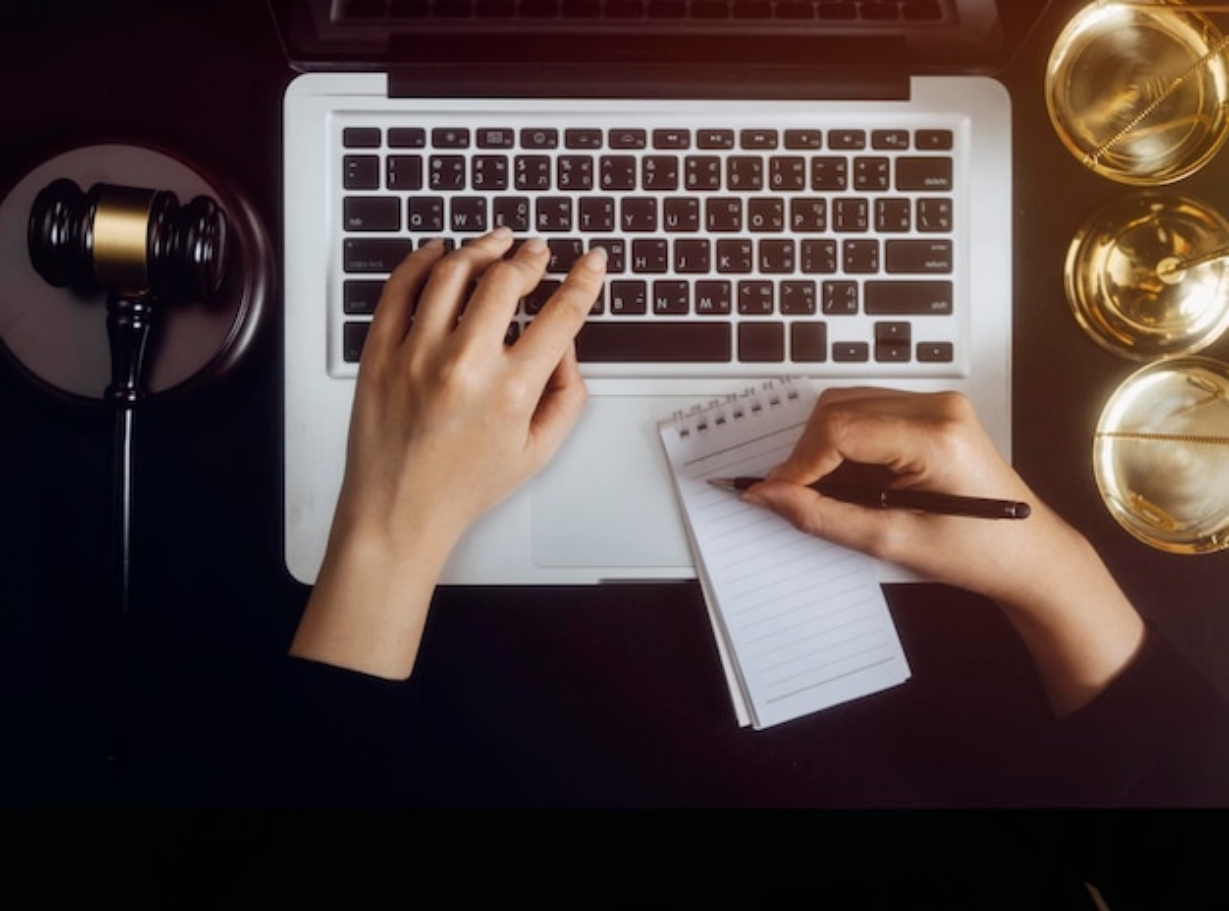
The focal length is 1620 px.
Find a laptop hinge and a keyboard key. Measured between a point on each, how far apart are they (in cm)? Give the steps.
Laptop hinge: at (648, 69), depth ≈ 71.7 cm
Keyboard key: at (654, 342), depth ≈ 71.0 cm
Gap across the image ≈ 12.1 cm
Depth gap = 71.7 - 71.0 = 0.7 cm
Distance = √(gap across the image² + depth gap²) = √(12.1² + 0.7²) = 12.1 cm
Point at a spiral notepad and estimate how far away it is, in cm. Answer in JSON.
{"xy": [774, 566], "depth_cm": 72.9}
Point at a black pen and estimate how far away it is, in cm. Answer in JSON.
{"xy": [898, 497], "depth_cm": 70.5}
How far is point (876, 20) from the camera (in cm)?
70.7
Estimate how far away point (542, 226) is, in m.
0.710
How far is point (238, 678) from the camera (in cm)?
75.3
